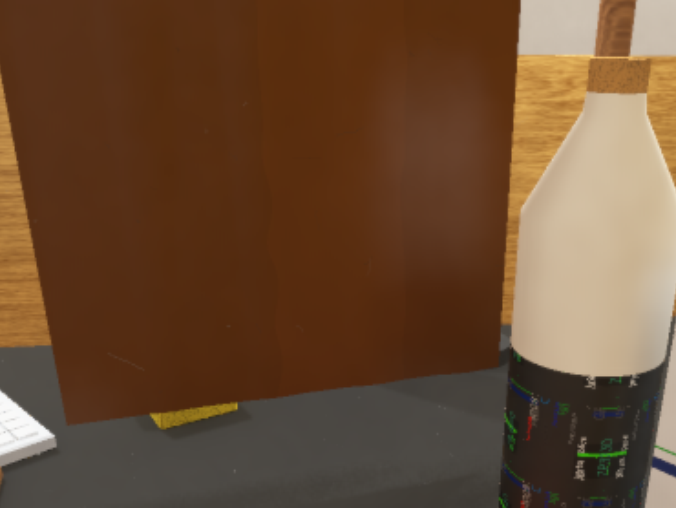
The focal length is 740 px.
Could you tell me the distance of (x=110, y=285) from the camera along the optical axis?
47.0cm

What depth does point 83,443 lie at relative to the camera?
0.635 m

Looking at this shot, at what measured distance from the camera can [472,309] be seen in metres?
0.535

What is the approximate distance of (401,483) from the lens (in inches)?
21.92

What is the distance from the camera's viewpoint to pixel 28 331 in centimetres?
109.2

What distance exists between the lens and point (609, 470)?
393mm

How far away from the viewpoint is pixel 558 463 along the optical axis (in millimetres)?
398

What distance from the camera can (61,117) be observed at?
1.455 feet

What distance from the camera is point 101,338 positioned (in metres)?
0.476
